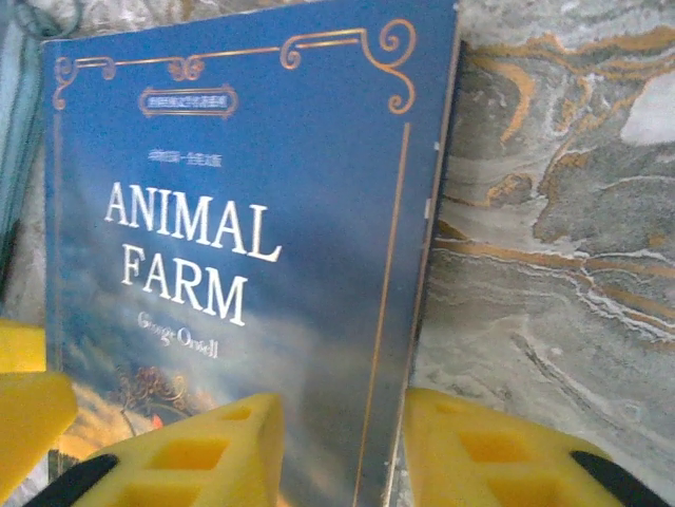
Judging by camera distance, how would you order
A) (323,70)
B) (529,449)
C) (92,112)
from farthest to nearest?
(92,112), (323,70), (529,449)

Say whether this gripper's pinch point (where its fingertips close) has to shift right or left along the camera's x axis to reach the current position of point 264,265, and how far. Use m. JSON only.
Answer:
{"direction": "left", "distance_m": 0.019}

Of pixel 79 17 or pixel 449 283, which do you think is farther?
pixel 79 17

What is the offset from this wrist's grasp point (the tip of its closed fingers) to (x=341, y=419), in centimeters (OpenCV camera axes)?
(-0.1, 0.3, 0.1)

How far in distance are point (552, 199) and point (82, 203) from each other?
0.143 meters

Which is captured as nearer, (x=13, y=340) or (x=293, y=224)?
(x=293, y=224)

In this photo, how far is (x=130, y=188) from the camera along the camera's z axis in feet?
0.411

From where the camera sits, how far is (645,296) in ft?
0.256

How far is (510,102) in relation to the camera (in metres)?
0.086

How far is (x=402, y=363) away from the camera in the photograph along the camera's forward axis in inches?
3.38

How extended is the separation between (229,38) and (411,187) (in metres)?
0.059

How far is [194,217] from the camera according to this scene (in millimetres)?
112

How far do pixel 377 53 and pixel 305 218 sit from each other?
0.122 feet

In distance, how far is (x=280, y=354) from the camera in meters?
0.102

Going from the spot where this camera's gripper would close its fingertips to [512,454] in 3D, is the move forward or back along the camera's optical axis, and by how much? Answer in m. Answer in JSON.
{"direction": "back", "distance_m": 0.024}

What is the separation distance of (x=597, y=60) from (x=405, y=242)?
0.050 metres

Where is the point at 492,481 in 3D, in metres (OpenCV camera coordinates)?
(0.022, 0.032, 0.058)

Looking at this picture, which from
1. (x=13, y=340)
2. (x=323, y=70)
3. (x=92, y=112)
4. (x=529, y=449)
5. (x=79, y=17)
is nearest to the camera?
(x=529, y=449)

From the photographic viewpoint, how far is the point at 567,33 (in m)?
0.080

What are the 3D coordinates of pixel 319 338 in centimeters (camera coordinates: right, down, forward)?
(-0.5, 2.0, 9.6)

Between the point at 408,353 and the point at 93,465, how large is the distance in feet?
0.189

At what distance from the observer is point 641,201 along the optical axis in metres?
0.077

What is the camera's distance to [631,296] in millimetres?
79

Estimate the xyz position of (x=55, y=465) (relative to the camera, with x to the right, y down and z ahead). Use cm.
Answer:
(-12.6, 9.4, 18.1)

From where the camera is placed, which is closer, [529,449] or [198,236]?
[529,449]

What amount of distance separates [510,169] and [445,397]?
0.163ft

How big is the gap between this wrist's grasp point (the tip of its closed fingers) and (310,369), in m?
0.012
